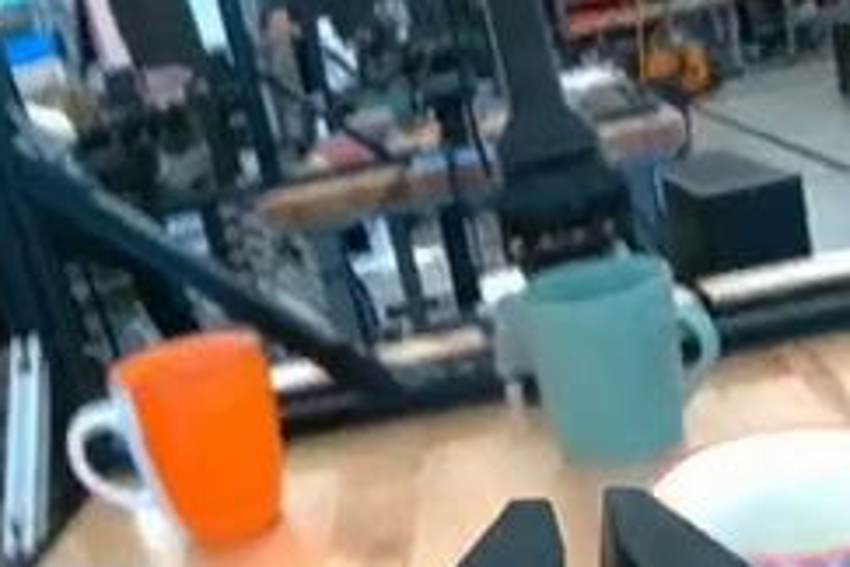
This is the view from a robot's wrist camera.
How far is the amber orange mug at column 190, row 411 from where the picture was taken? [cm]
Approx. 60.3 centimeters.
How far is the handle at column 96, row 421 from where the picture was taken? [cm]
Approx. 62.5 centimeters.
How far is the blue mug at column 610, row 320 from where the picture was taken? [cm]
Approx. 59.4 centimeters.
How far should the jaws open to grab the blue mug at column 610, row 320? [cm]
Approx. 10.0 centimeters.
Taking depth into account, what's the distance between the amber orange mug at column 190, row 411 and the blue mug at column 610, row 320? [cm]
Approx. 22.7 centimeters.
